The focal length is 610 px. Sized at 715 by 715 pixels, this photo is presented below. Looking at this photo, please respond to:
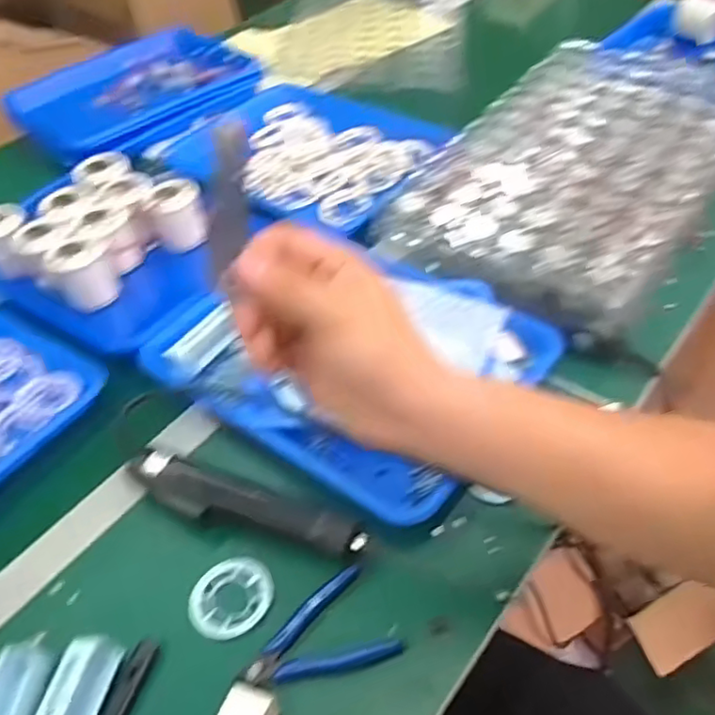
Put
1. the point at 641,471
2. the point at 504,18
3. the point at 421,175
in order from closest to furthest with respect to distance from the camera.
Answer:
the point at 641,471 → the point at 421,175 → the point at 504,18

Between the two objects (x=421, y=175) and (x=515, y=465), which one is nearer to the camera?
(x=515, y=465)

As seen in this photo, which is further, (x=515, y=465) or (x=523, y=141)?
(x=523, y=141)

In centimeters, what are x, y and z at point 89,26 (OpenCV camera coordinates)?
(-70.9, -85.6, 182.6)

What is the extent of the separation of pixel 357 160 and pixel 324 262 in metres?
0.524

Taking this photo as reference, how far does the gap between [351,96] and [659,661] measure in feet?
3.247

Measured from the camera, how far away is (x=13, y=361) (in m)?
0.647

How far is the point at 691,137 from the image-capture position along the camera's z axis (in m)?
0.764

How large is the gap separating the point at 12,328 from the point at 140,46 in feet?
2.089

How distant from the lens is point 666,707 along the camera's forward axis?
104.8cm

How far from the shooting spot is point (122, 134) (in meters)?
0.931

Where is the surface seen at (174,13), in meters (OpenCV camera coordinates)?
(-0.492, -0.910, 1.862)

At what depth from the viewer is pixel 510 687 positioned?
1.844 feet

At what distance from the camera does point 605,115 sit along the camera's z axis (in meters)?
0.834

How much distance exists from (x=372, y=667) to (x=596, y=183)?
58.9 centimetres

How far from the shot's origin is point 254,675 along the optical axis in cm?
38.9

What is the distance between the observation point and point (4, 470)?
53.7 cm

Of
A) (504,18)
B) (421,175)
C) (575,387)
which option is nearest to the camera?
(575,387)

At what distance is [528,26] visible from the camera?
137.1cm

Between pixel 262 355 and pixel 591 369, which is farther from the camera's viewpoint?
pixel 591 369

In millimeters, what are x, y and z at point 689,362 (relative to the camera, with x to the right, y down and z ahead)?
(638, 21, 1158)

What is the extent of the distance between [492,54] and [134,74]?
0.722 m

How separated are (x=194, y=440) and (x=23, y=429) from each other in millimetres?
172
